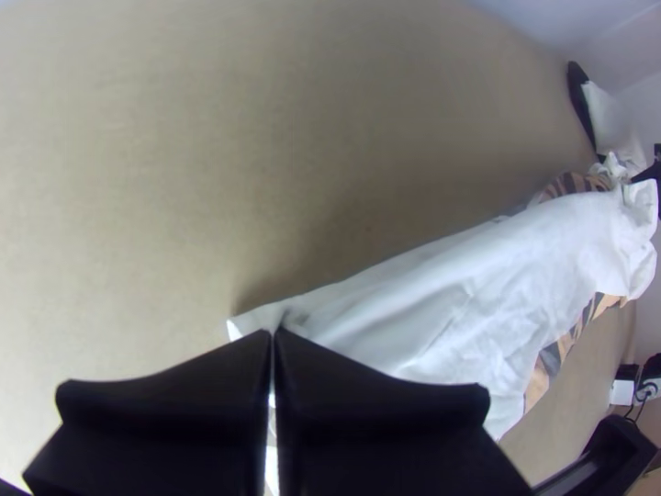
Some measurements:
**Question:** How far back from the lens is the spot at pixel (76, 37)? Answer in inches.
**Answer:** approximately 4.4 in

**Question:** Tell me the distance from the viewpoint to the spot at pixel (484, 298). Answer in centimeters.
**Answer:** approximately 20.7 cm

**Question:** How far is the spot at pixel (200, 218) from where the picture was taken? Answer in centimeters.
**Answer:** approximately 13.2 cm

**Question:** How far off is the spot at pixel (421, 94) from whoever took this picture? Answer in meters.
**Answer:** approximately 0.206 m

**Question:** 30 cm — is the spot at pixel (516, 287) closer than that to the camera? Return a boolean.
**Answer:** true

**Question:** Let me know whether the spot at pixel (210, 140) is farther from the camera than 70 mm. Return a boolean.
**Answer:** true

